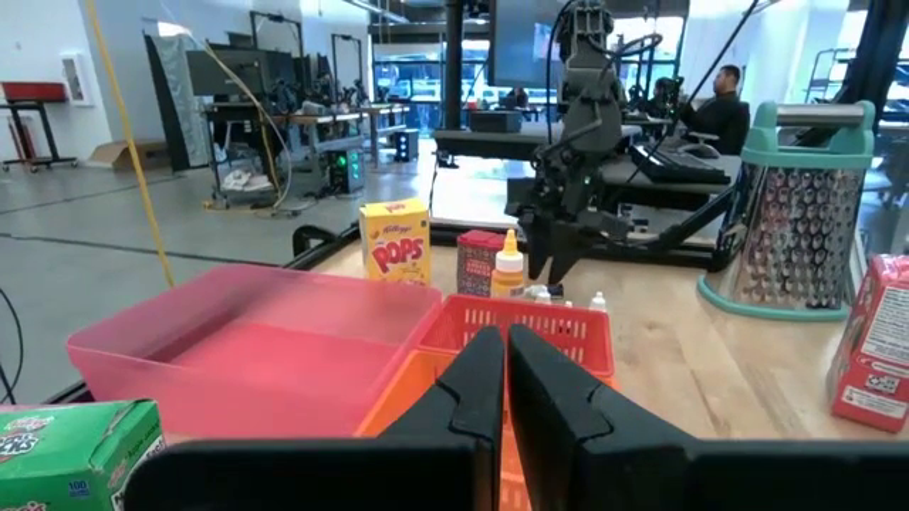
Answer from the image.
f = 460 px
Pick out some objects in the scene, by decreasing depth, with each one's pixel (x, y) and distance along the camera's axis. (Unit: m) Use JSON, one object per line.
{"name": "brown cardboard box", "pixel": [152, 154], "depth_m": 5.583}
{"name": "dark red box", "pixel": [56, 91], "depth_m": 5.220}
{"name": "black computer monitor", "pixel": [301, 64], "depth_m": 4.882}
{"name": "black computer monitor", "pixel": [260, 70], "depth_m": 4.248}
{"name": "black computer monitor", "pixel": [520, 29], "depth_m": 1.219}
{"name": "black keyboard", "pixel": [662, 166], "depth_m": 0.997}
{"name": "dark red box", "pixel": [477, 249], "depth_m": 0.546}
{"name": "metal box grater", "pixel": [787, 234], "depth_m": 0.516}
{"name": "yellow cereal box", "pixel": [394, 234], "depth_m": 0.508}
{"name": "pink plastic bin", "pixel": [230, 351], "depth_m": 0.451}
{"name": "orange plastic basket", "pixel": [583, 335], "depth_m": 0.423}
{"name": "red and white box", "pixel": [868, 375], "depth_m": 0.350}
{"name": "green cardboard box", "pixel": [77, 457], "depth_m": 0.161}

